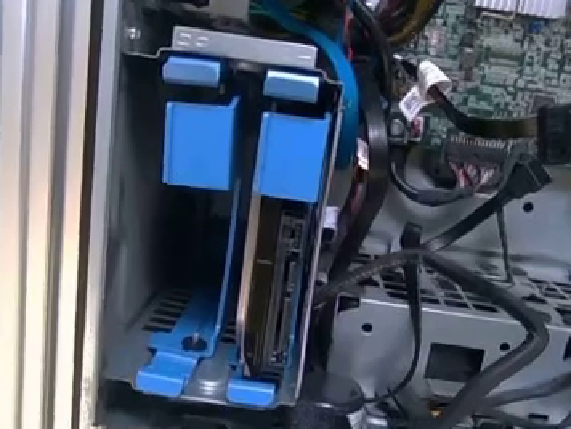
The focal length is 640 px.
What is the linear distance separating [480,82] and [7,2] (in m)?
0.252

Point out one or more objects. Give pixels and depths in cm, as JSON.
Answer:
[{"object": "blue carrier", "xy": [201, 140], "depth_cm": 20.2}, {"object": "disk", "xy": [271, 278], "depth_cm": 21.5}]

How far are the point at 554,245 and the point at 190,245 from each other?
20.3 centimetres

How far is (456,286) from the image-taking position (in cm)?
29.9

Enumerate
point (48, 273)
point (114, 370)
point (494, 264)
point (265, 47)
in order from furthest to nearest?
point (48, 273)
point (494, 264)
point (114, 370)
point (265, 47)

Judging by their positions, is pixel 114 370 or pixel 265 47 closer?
pixel 265 47

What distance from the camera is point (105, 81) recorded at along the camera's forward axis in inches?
7.44

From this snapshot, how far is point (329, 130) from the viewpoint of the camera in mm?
202

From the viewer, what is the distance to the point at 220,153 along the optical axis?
203 millimetres

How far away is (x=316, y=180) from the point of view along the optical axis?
203mm

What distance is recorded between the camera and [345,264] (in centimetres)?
27.1

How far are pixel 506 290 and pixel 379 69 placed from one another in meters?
0.122

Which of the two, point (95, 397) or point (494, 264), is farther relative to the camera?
point (494, 264)

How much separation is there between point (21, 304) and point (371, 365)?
223 mm

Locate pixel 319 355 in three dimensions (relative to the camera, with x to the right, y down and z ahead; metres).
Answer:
(0.015, 0.062, 0.272)

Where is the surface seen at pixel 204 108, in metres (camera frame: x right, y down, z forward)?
(-0.025, -0.032, 0.200)

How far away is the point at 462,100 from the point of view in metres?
0.329

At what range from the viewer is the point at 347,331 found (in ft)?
0.891
